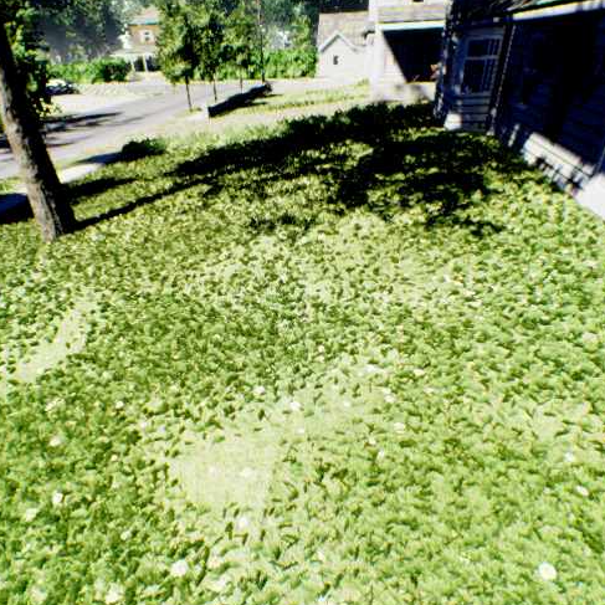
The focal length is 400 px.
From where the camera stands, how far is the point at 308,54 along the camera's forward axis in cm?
5446

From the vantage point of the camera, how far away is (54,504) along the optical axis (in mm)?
3171

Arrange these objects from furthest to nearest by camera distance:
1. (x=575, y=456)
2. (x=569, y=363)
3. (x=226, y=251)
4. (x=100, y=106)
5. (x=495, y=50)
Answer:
1. (x=100, y=106)
2. (x=495, y=50)
3. (x=226, y=251)
4. (x=569, y=363)
5. (x=575, y=456)

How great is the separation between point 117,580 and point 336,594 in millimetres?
1487

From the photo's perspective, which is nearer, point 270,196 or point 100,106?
point 270,196

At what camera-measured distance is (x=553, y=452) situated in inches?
123

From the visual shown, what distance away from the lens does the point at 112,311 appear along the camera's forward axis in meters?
5.70

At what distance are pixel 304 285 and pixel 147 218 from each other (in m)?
5.52

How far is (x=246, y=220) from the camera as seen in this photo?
26.8 feet

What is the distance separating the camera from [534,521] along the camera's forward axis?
264cm

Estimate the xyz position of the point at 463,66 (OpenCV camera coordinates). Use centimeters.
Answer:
(497, -730, 1255)

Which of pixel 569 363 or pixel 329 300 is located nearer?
pixel 569 363

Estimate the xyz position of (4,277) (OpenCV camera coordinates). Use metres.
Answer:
(-5.85, -0.49, 7.53)

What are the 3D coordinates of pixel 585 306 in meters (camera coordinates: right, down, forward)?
(3.05, 0.04, 4.45)

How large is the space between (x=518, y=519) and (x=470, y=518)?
0.33 m

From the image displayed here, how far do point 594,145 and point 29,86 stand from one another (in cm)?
1666

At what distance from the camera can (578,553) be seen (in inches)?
98.7

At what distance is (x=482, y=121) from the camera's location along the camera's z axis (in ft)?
43.5

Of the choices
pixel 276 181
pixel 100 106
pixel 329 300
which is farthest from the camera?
pixel 100 106

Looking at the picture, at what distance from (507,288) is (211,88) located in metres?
52.2

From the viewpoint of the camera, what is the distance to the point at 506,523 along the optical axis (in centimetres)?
271

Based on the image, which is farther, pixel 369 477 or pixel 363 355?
pixel 363 355

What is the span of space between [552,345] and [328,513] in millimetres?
2680
